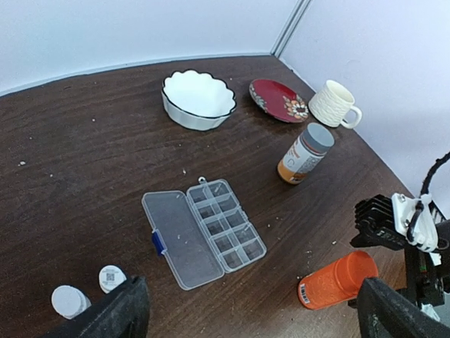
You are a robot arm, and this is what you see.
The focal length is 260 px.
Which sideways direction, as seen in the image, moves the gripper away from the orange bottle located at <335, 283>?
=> left
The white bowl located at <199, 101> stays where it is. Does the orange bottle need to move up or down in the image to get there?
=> up
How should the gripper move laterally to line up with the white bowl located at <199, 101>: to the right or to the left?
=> left
